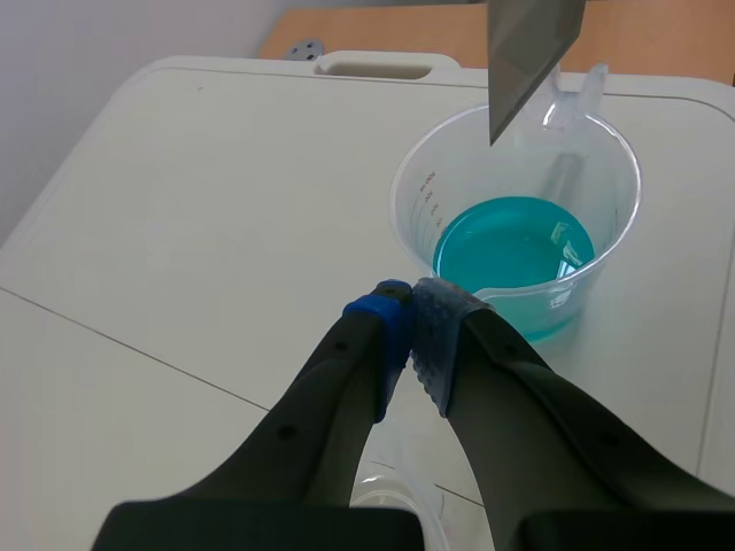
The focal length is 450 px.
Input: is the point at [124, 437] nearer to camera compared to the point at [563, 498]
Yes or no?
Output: No.
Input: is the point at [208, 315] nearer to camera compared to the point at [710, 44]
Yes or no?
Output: Yes.
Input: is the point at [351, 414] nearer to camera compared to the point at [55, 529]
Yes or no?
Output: Yes.
